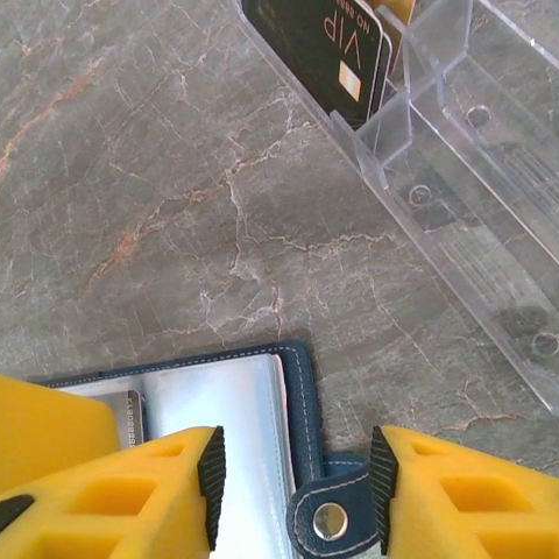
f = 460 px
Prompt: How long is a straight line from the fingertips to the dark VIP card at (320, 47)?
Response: The dark VIP card at (320, 47) sits 0.120 m from the gripper's fingertips.

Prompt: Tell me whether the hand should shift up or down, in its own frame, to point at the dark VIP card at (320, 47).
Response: To aim directly at the dark VIP card at (320, 47), the end effector must shift, in its own frame, up.

